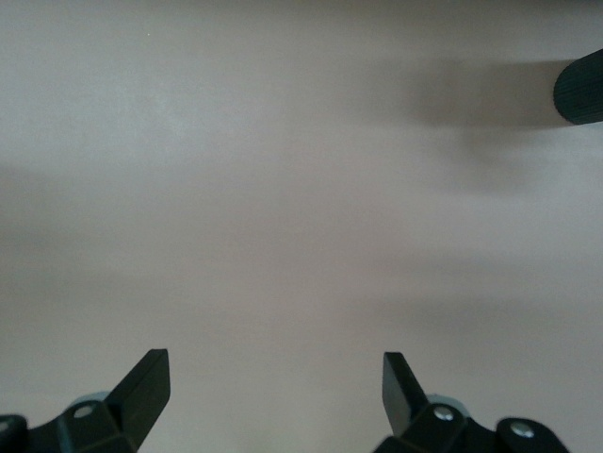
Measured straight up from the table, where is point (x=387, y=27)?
0.0 inches
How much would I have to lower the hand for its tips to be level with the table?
16.8 inches
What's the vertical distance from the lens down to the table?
22.7 inches
